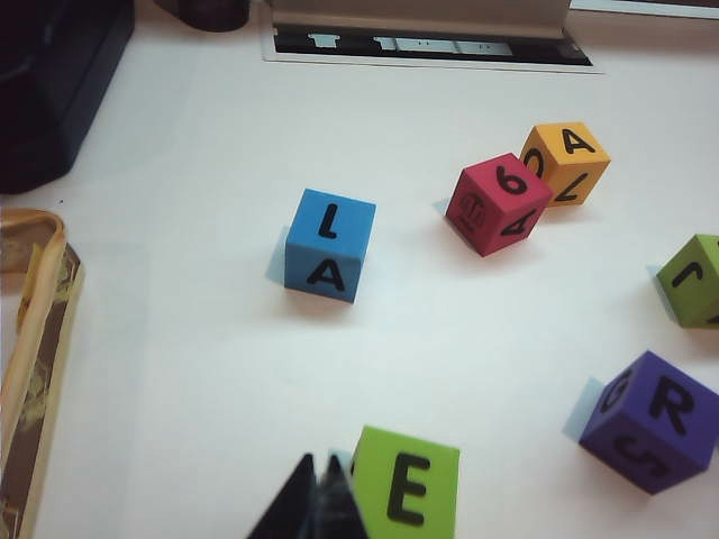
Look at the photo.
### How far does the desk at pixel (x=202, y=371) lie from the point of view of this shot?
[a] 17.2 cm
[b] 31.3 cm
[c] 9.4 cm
[b]

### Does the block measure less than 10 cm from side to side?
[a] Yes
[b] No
[a]

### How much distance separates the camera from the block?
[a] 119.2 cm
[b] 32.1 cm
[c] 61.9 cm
[b]

